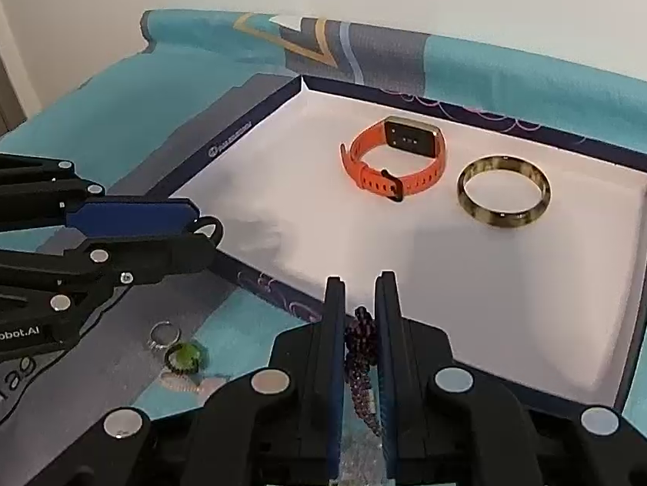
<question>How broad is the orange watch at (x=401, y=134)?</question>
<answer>approximately 7 centimetres</answer>
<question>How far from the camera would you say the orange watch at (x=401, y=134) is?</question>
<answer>approximately 34 centimetres</answer>
